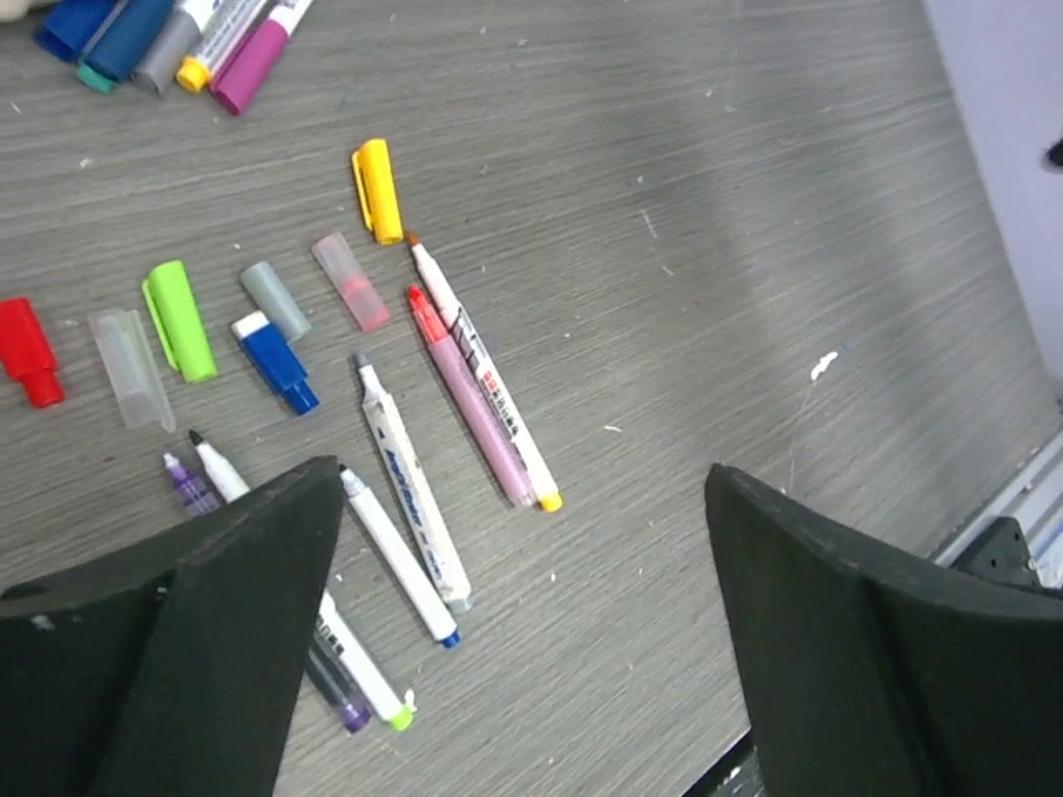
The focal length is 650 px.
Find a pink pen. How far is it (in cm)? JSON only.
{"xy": [444, 352], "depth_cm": 27.1}
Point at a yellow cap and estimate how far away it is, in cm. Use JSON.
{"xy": [371, 161], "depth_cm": 26.5}
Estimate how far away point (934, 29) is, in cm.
53.4
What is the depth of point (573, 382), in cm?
31.1
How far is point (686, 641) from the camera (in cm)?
32.5
